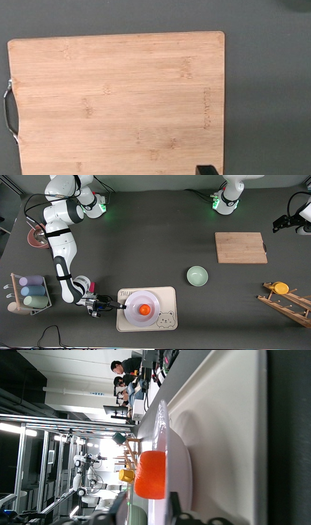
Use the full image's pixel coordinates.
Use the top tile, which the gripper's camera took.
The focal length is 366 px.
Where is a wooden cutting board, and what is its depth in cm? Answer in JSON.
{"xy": [116, 105], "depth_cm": 57.3}
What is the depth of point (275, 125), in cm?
57.5
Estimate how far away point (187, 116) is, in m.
0.568
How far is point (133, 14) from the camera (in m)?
0.554
